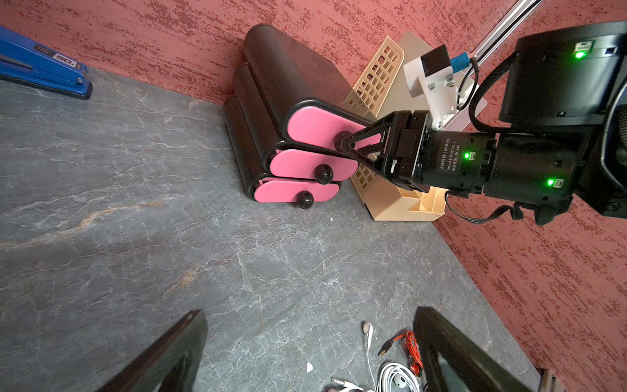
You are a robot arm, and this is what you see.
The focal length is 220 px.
So how far away from us is pixel (505, 258) in this picture? -> about 62.9 cm
Can you tell if pixel (244, 70) is more than 16 cm away from the camera? -> yes
Tell me the distance between pixel (505, 258) and pixel (244, 70). -> about 80.4 cm
Given pixel (206, 51) and pixel (436, 45), return the one closer to the camera. -> pixel (206, 51)
Can you tell how far pixel (526, 179) is from the camera? -> about 17.9 cm
Give me the range from the camera to pixel (473, 177). -> about 20.3 cm
How far off is pixel (436, 45) from pixel (458, 367)? -> about 76.3 cm
What distance is there between pixel (206, 51) and pixel (473, 177)? -> about 47.4 cm
